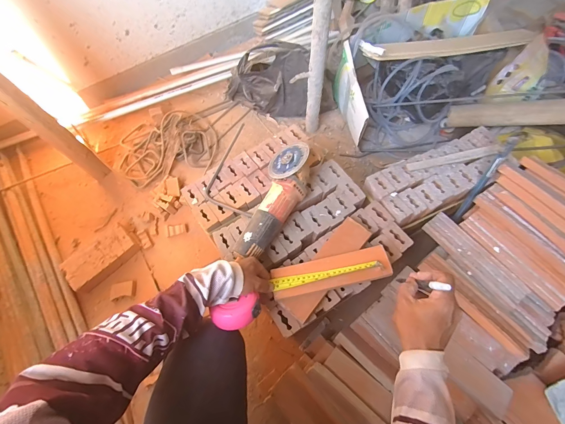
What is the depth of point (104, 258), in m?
0.80
